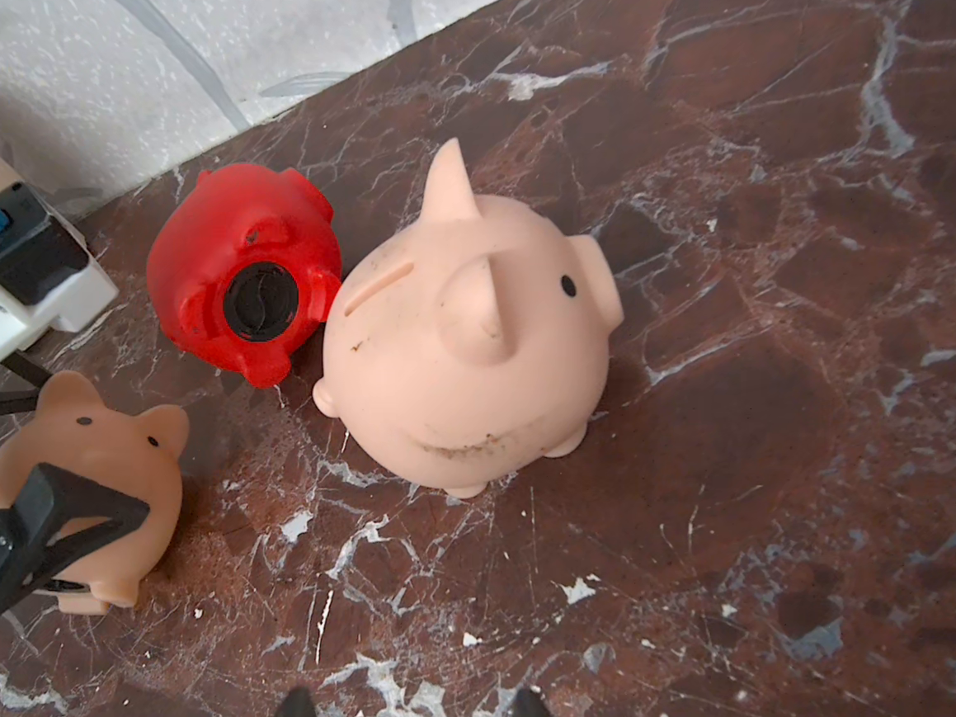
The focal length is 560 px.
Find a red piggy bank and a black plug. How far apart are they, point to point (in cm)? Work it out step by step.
Red piggy bank: at (231, 238), depth ≈ 29.3 cm
Black plug: at (256, 301), depth ≈ 31.7 cm
Difference across the image ≈ 2.8 cm
Depth difference = 31.7 - 29.3 = 2.4 cm
Straight-line distance = √(difference across the image² + depth difference²) = √(2.8² + 2.4²) = 3.7 cm
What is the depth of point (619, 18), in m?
0.341
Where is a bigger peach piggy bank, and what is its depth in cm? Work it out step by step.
Pixel: (453, 341)
Edge pixels: (386, 468), (558, 228)
Size in the image = √((558 - 386)² + (468 - 228)²) = 295 px
Actual size ≈ 10.4 cm
Distance = focal length × actual size / size in the image = 560 × 10.4 / 295 = 19.7 cm
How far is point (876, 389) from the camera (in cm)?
20.0
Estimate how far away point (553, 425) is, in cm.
20.2
